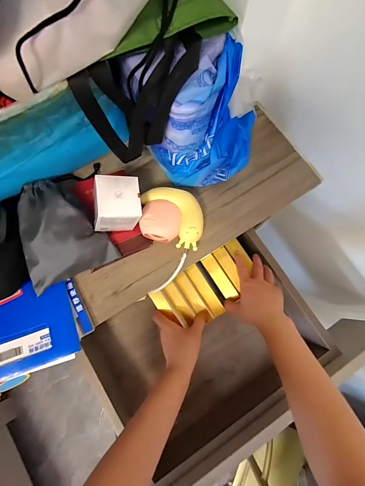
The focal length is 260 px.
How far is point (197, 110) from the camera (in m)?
0.349
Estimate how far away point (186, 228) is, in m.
0.434
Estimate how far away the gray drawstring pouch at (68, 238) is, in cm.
43.3
